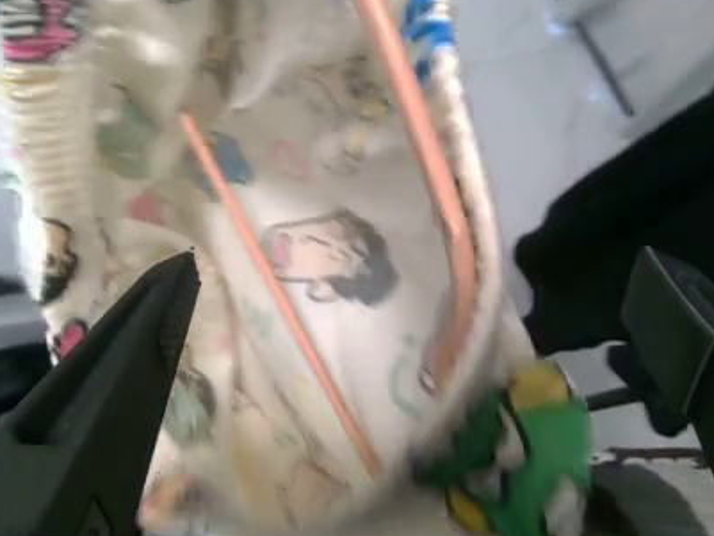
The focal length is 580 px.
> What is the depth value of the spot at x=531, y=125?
1.47 m
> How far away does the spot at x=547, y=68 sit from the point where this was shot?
1.55 m
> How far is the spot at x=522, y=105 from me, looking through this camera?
1.48 m
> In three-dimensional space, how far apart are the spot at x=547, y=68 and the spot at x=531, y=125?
0.20 m
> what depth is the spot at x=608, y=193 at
0.75 m
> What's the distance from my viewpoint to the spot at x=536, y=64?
1.54 m
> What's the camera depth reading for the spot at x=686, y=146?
0.64 m
